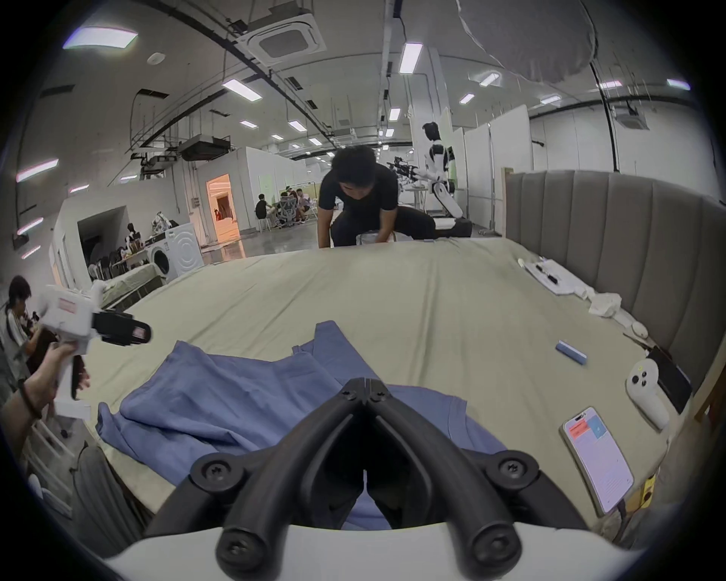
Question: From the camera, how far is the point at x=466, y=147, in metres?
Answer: 3.20 metres

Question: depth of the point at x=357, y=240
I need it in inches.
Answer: 55 inches

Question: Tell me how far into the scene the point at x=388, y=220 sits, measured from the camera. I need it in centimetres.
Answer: 120 centimetres

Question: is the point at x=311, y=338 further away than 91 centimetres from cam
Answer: No

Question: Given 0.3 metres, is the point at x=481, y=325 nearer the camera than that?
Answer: No

